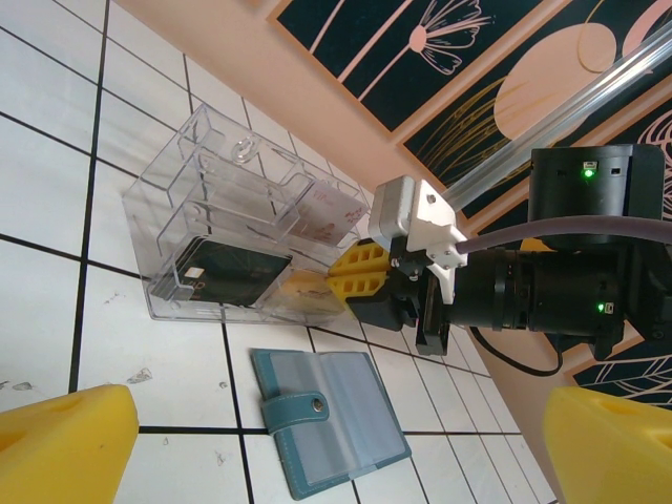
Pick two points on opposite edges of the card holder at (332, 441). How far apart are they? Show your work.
Actual size ≈ 10.0 cm
Edges: (305, 353), (353, 478)
Apparent size = √((353 − 305)² + (478 − 353)²) = 134 px
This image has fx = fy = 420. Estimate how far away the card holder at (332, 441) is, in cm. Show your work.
Depth = focal length × actual size / apparent size = 420 × 10.0 / 134 = 31.3 cm
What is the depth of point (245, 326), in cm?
32.2
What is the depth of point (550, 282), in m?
0.269
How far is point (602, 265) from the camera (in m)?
0.262
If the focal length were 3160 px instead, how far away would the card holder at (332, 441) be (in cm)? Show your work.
Depth = focal length × actual size / apparent size = 3160 × 10.0 / 134 = 235.8 cm
